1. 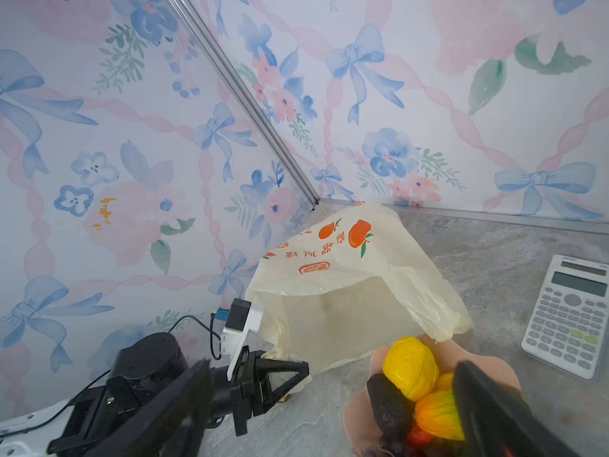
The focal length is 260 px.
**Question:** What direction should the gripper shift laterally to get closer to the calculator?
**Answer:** Right.

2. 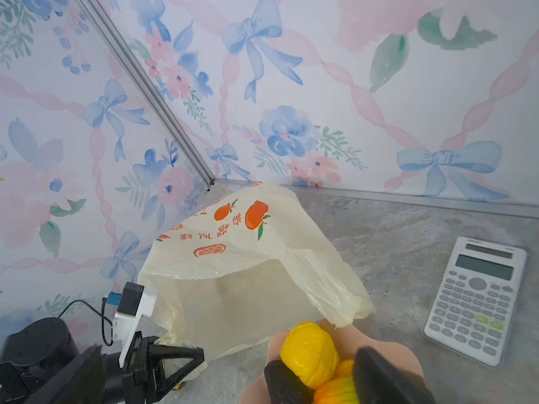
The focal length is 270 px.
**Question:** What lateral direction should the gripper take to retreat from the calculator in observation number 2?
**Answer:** Left.

